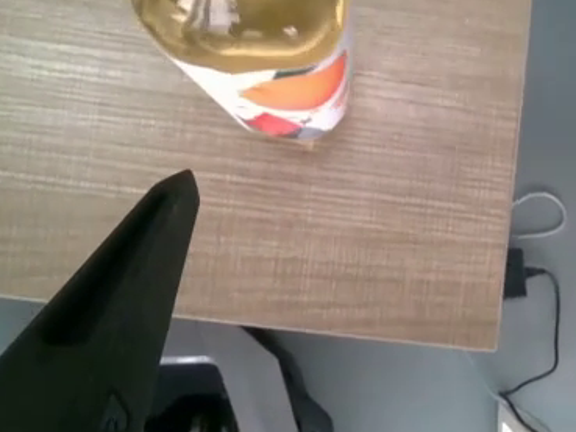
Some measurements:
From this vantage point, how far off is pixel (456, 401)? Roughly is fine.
98 centimetres
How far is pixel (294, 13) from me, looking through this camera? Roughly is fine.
14 centimetres
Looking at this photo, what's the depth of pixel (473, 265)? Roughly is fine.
26 centimetres
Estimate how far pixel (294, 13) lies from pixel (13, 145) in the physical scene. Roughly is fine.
19 centimetres
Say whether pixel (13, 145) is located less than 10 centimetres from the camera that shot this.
no
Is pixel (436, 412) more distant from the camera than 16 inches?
yes
